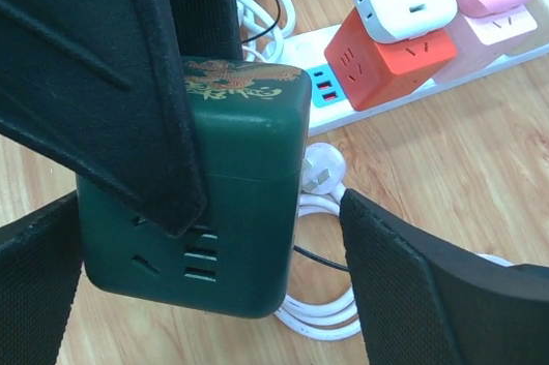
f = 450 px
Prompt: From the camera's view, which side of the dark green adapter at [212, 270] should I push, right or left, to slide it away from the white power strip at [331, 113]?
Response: Right

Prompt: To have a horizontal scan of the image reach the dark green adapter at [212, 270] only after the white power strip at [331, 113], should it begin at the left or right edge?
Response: Right

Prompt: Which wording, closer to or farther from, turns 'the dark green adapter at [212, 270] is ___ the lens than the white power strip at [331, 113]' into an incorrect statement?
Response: Farther from

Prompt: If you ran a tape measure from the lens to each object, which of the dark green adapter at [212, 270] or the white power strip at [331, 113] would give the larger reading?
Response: The white power strip

